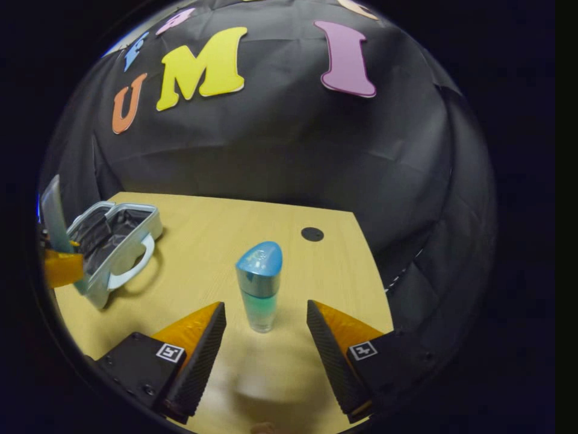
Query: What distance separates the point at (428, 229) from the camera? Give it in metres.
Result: 0.689 meters.
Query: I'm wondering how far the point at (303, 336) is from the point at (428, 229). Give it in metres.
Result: 0.743 meters.
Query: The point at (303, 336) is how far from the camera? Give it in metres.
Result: 0.244 meters.
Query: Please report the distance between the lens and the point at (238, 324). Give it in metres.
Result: 0.253 meters.
